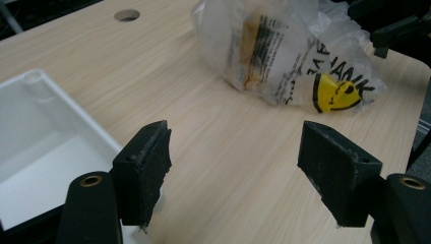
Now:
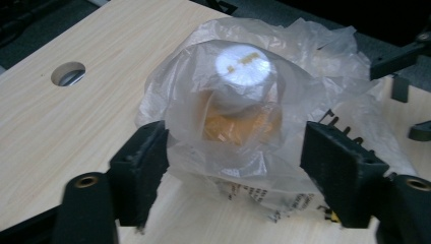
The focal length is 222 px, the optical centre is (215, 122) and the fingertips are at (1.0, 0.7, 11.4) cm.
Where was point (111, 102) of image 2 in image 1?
[159, 33]
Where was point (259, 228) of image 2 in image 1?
[264, 112]
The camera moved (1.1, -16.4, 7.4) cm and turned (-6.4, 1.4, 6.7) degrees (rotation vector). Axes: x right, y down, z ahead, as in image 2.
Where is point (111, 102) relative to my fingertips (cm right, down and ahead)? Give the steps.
Same point in image 1: (159, 33)
Lens distortion: small
With the camera's turn undone = (159, 33) rotated by (6.4, -1.4, -6.7) degrees = (138, 10)
Shift in y = 10 - 102 = -92 px
Pixels from centre = 10 - 122 = -112 px
Depth = (focal length · move down - pixels from centre · move ahead) / shift = (222 · (-16.4) - (-112) · 7.4) / (-92) = (-3640.8 - (-828.8)) / (-92) = -2812 / (-92) = 30.6 cm
Right of the camera ≈ -14.5 cm
Down from the camera ≈ -2.8 cm
From the fingertips = (right, down, depth) - fingertips = (-14.5, -2.8, 30.6) - (1.0, 0.7, 11.4) = (-15.5, -3.5, 19.2) cm
Between the fingers? no
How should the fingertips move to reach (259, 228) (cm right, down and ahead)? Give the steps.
Same point in image 1: (264, 112)
Lens distortion: small
With the camera's turn undone = (264, 112) rotated by (6.4, -1.4, -6.7) degrees = (256, 82)
Shift in y = 82 - 228 = -146 px
Pixels from centre = 82 - 122 = -40 px
Depth = (focal length · move down - pixels from centre · move ahead) / shift = (222 · (-16.4) - (-40) · 7.4) / (-146) = (-3640.8 - (-296)) / (-146) = -3344.8 / (-146) = 22.9 cm
Right of the camera = (x - centre x) · depth / focal length = (259 - 215) · 22.9 / 222 = 4.5 cm
Down from the camera = (y - centre y) · depth / focal length = (228 - 122) · 22.9 / 222 = 10.9 cm
From the fingertips = (right, down, depth) - fingertips = (4.5, 10.9, 22.9) - (1.0, 0.7, 11.4) = (3.5, 10.2, 11.5) cm
Between the fingers? no
